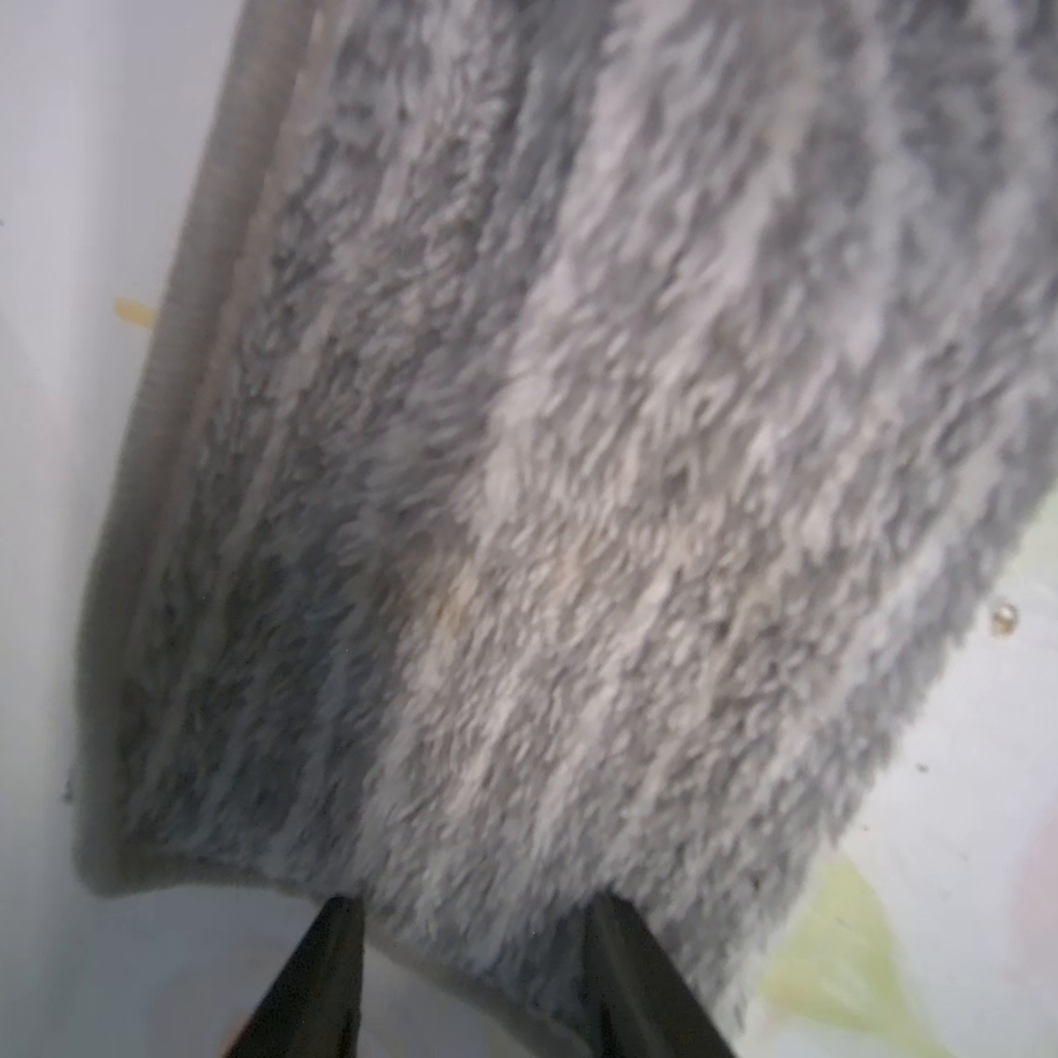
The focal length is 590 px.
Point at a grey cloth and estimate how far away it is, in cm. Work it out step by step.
Pixel: (577, 629)
Edge pixels: (168, 300), (1017, 539)
Size in the image = √((1017 − 168)² + (539 − 300)²) = 882 px
Real size ≈ 12.1 cm
Distance = focal length × real size / size in the image = 590 × 12.1 / 882 = 8.1 cm
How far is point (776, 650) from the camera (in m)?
0.081
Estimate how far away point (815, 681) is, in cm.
8.1
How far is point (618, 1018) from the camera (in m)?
0.076
